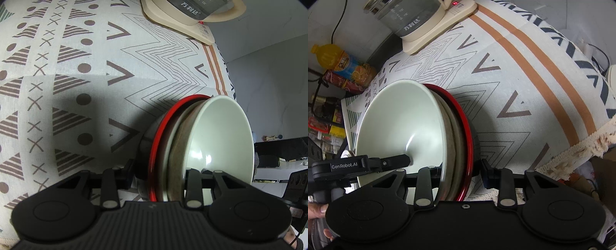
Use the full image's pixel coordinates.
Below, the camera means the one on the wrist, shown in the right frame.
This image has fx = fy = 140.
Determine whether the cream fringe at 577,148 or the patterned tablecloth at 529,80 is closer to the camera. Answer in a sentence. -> The nearer to the camera, of the cream fringe at 577,148 and the patterned tablecloth at 529,80, is the cream fringe.
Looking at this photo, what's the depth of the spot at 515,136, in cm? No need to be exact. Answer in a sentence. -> The distance from the camera to the spot at 515,136 comes out to 17 centimeters.
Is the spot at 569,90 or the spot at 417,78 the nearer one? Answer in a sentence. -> Between the spot at 569,90 and the spot at 417,78, the one closer to the camera is the spot at 569,90.
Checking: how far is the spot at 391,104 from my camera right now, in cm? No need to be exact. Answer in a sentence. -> Relative to the camera, the spot at 391,104 sits at a depth of 16 centimeters.
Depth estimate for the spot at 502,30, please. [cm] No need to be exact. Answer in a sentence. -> Along the camera's viewing axis, the spot at 502,30 is 21 centimeters out.
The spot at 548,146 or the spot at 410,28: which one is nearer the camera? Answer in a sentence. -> Comparing the spot at 548,146 with the spot at 410,28, the nearer to the camera is the spot at 548,146.
